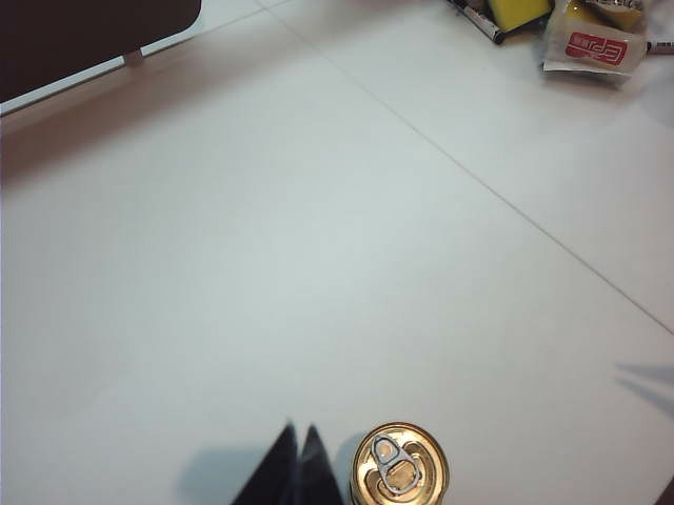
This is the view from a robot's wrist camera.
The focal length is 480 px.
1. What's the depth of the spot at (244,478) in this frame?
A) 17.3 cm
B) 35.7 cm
B)
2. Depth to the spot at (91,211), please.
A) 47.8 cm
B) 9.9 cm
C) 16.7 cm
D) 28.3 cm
A)
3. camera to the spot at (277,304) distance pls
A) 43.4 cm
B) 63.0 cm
A)
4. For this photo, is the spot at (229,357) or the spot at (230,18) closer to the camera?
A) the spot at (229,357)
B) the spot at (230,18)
A)
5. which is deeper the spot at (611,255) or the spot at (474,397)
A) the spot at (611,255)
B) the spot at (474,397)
A)
